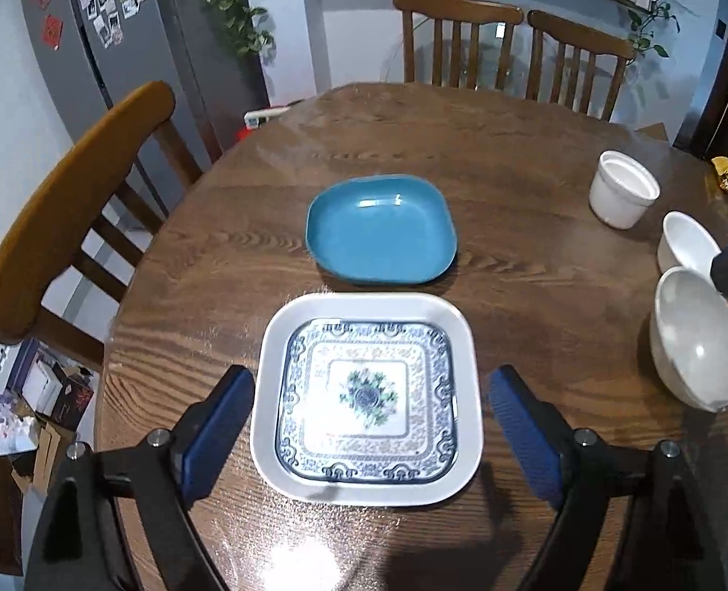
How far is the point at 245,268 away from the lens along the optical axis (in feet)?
0.95

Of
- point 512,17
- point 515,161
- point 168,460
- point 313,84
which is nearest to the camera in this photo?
point 168,460

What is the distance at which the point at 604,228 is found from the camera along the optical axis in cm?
29.0

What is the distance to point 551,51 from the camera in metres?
0.80

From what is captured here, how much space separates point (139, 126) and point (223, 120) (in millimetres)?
789

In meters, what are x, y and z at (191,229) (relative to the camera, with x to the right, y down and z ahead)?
(-0.194, -0.072, 0.327)

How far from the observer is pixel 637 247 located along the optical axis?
0.895 ft

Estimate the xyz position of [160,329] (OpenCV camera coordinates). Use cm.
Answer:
(-18.7, 3.3, 26.0)

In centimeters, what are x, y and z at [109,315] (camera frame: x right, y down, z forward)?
(-114.4, 10.4, 115.1)

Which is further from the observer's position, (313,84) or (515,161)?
(313,84)

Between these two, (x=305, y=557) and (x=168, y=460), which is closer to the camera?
(x=168, y=460)

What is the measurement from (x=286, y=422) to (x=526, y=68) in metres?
1.39

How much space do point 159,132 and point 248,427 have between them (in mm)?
447

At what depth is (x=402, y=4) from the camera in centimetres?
73.4

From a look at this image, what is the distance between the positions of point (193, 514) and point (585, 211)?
471 mm

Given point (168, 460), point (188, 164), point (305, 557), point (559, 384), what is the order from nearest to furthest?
point (168, 460), point (305, 557), point (559, 384), point (188, 164)

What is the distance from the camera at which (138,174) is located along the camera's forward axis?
41.60 inches

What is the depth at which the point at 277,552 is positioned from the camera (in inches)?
6.38

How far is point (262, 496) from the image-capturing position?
7.27 inches

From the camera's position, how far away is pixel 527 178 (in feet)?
1.11

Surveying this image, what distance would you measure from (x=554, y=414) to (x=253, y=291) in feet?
0.82

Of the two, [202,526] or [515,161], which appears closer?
[202,526]

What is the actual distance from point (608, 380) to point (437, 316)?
0.514ft
